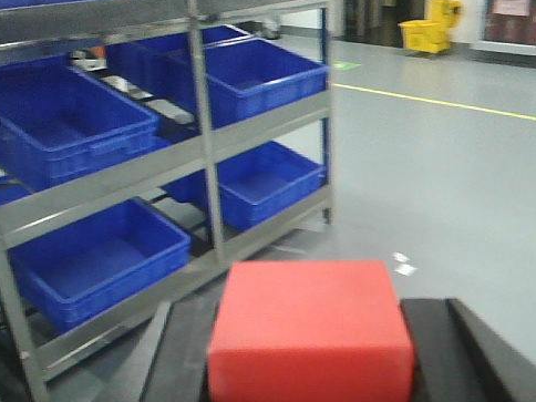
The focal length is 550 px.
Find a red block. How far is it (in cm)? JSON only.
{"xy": [311, 351], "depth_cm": 8.8}
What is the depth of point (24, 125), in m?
1.659
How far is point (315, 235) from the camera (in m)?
2.257
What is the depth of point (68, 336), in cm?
150.4
